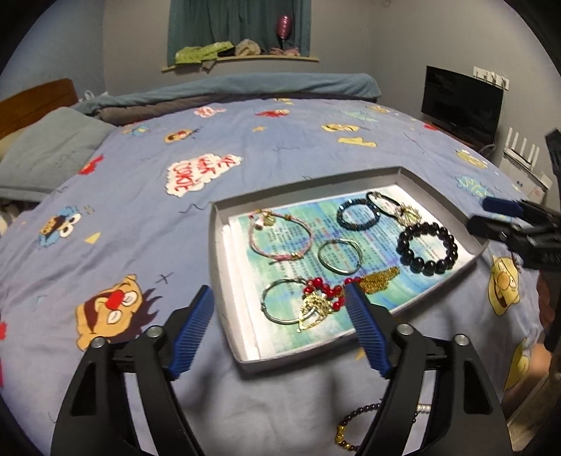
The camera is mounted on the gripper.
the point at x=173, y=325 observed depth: 7 cm
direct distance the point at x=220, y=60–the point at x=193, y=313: 231 cm
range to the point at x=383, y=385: 13 cm
